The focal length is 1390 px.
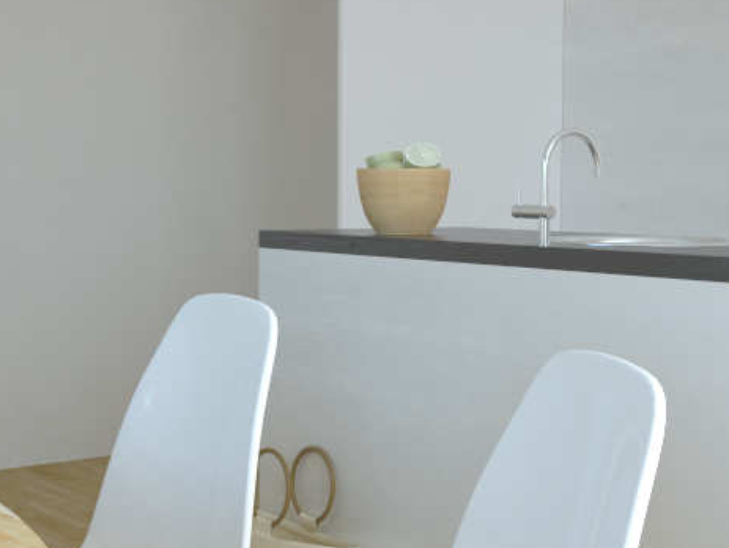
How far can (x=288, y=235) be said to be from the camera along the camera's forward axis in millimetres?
3125

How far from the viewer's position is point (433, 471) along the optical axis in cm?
273

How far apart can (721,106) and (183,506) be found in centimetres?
290

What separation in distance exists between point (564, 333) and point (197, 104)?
3.47 metres

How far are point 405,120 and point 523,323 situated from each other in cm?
213

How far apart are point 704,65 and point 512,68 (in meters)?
0.70

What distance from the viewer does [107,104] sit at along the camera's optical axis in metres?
5.42

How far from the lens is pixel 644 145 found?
4643 mm

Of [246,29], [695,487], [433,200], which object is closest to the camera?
[695,487]

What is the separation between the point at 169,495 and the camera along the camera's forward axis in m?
2.01

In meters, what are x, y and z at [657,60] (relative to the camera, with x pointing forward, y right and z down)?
(4.59, 0.98, -0.71)

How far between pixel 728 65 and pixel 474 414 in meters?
2.17

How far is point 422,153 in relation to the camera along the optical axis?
2988mm

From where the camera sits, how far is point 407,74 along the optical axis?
4546 millimetres

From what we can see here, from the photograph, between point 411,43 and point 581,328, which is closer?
point 581,328

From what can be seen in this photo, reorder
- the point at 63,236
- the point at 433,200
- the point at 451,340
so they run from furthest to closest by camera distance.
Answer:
the point at 63,236 > the point at 433,200 > the point at 451,340

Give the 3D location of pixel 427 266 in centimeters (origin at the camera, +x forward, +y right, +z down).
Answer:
(273, 12, -1)

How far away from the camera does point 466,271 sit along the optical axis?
2630 millimetres

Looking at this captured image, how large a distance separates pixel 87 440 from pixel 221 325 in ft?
11.8

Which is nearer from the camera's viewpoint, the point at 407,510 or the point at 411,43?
the point at 407,510

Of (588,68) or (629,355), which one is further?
(588,68)

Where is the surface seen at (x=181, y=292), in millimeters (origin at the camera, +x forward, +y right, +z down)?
(5644, -722, 73)

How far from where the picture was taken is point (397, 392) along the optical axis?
282cm
